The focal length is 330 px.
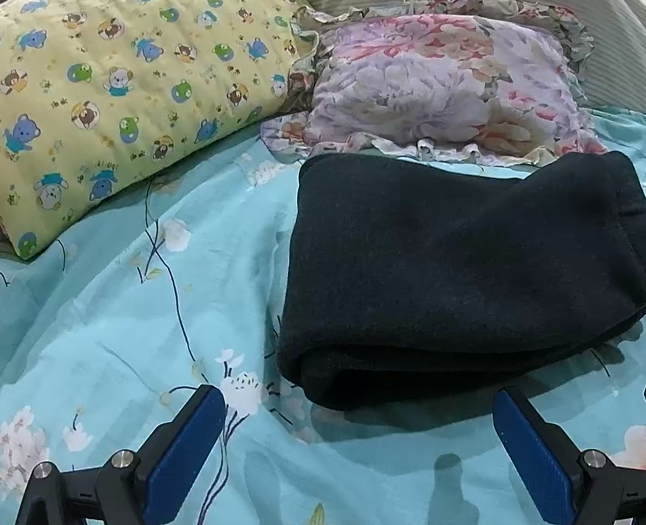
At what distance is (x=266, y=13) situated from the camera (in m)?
0.38

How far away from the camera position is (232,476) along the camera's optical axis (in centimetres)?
11.3

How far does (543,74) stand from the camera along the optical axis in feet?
1.02

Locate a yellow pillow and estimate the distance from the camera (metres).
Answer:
(112, 91), 0.243 metres

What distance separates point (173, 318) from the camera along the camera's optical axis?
19.8 cm

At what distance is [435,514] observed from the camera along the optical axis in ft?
0.32

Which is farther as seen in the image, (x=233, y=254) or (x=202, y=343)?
(x=233, y=254)

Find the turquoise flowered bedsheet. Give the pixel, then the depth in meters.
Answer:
(94, 319), 0.200 meters

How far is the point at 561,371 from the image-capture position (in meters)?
0.14

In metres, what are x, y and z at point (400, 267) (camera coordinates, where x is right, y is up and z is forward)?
(0.030, -0.002, 0.127)

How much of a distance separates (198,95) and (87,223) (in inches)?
6.99

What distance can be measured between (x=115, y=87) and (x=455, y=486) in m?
0.40

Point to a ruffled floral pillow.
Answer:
(447, 91)

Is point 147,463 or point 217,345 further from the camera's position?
point 217,345

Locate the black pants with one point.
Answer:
(451,276)

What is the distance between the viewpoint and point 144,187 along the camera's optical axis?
1.106 feet

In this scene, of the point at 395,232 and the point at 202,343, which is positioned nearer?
the point at 395,232

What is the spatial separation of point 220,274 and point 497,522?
21.5cm

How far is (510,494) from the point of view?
0.10 meters

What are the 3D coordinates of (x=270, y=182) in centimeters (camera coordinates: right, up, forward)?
(-5.5, 8.3, 33.4)

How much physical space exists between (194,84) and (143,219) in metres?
0.16
